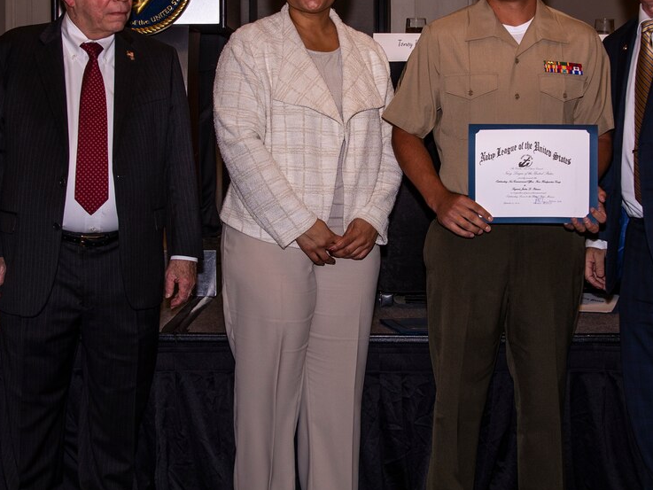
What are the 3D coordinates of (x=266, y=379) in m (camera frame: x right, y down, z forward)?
(-0.16, 0.36, 2.48)

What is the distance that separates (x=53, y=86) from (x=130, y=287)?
1.87 ft

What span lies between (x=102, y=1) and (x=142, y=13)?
0.68 meters

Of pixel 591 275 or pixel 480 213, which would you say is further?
pixel 591 275

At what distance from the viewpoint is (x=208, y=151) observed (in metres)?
4.14

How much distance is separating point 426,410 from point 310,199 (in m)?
0.82

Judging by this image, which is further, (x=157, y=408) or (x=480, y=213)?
(x=157, y=408)

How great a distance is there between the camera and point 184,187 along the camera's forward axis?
264cm

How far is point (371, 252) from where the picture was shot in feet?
8.25

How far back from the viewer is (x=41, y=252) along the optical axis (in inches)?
95.9

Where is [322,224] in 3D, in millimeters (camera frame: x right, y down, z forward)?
(-9, -53, 2386)

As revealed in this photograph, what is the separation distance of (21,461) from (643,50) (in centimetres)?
205

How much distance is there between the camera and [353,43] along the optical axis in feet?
8.35

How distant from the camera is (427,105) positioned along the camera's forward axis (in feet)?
8.11

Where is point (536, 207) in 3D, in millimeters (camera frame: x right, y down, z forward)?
(531, -94, 2321)

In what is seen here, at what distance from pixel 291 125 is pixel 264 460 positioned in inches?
35.7

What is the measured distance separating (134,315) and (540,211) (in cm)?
113

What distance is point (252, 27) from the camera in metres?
2.50

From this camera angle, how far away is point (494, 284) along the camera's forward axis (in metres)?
2.41

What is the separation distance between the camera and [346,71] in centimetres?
248
